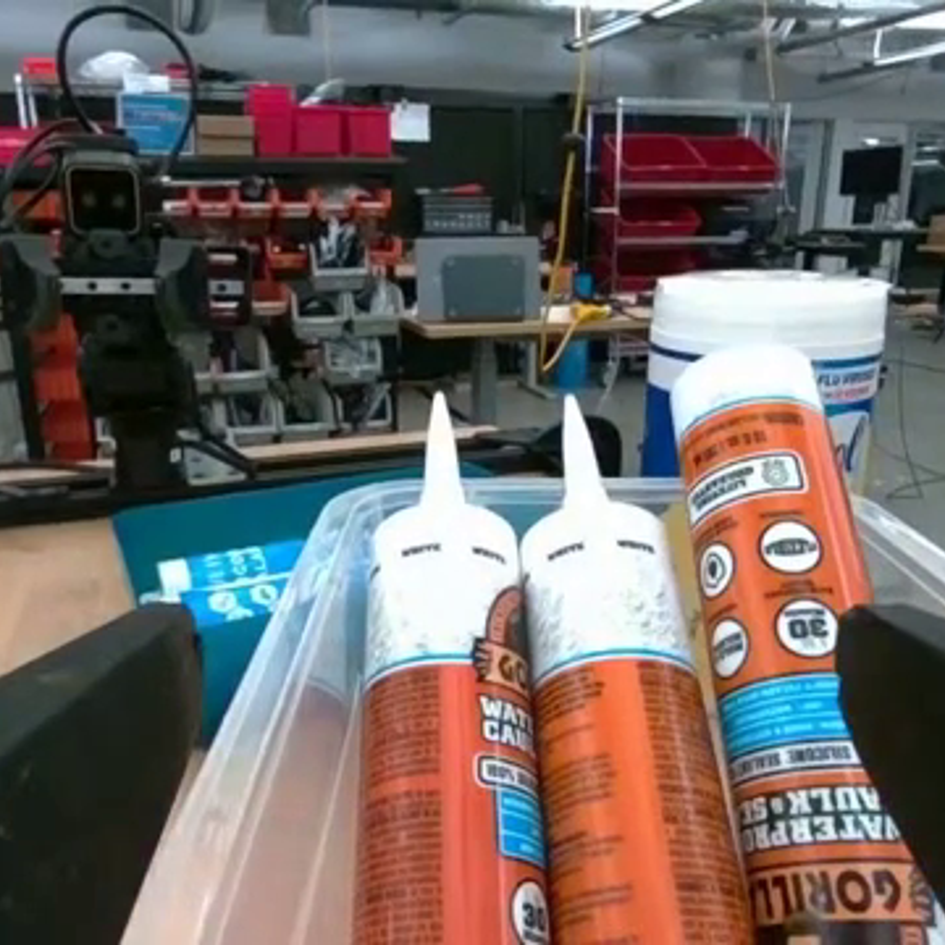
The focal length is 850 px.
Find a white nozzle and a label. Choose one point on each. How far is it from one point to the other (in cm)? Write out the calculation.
White nozzle: pixel (442, 473), depth ≈ 28.0 cm
Label: pixel (452, 888), depth ≈ 19.4 cm
Gap across the image ≈ 9.6 cm
Depth gap = 28.0 - 19.4 = 8.6 cm
Straight-line distance = sqrt(gap across the image^2 + depth gap^2) = sqrt(9.6^2 + 8.6^2) = 12.9 cm
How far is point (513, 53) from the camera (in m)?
5.010
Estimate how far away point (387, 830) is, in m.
0.204
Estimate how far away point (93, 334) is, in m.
0.676
